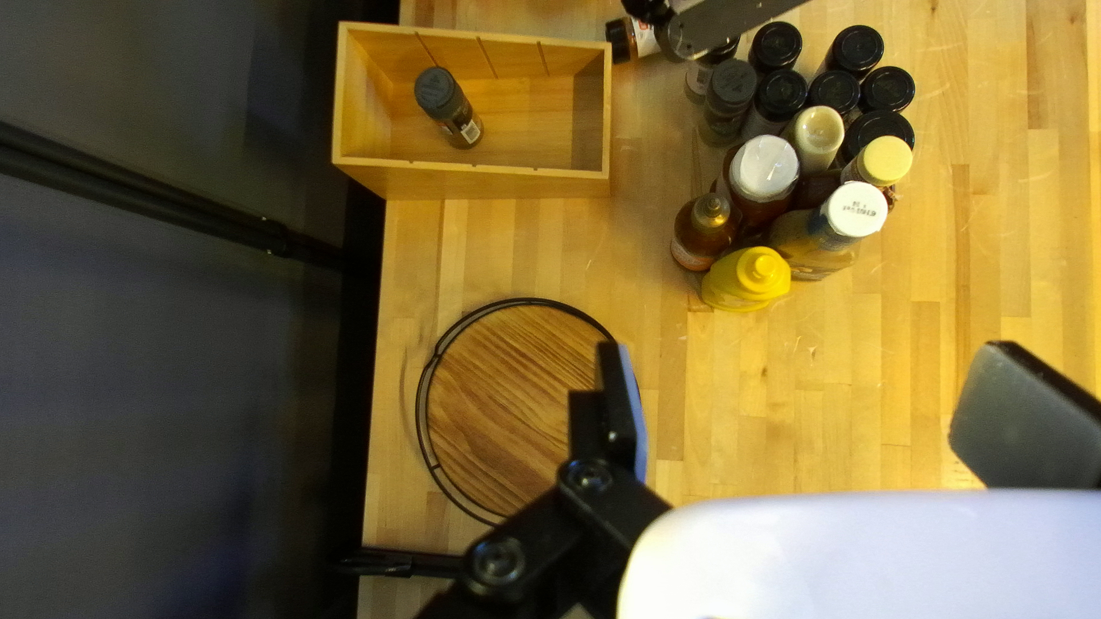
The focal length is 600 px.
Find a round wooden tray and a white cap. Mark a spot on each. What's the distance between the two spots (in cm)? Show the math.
Round wooden tray: at (514, 357), depth ≈ 65.4 cm
White cap: at (762, 172), depth ≈ 51.1 cm
Difference across the image ≈ 27.5 cm
Depth difference = 65.4 − 51.1 = 14.3 cm
Distance = √(difference across the image² + depth difference²) = √(27.5² + 14.3²) = 31.0 cm
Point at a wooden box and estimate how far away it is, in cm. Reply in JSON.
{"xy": [533, 78], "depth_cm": 69.3}
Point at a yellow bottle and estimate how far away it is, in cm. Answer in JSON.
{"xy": [747, 278], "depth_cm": 51.7}
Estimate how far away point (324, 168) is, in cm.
87.7
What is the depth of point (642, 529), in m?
0.092
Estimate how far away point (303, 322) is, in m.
0.822
